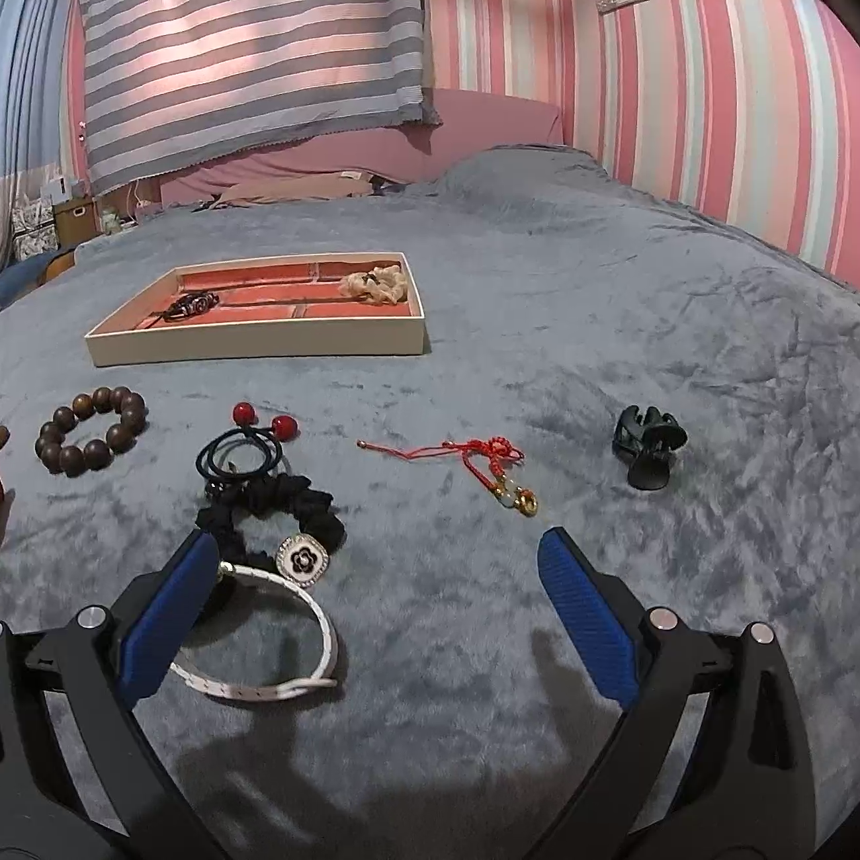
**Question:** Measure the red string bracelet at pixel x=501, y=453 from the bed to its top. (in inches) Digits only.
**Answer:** 0.8

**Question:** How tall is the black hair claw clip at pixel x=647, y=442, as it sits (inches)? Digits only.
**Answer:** 1.5

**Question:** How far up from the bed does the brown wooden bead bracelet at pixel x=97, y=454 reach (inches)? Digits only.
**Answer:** 0.8

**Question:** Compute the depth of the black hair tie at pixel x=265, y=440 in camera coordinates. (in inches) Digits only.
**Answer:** 9.8

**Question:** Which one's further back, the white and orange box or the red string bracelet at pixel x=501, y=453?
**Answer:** white and orange box

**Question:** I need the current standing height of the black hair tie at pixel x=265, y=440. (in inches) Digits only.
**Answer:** 0.8

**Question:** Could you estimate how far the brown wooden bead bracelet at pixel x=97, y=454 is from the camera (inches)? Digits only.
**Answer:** 8.7

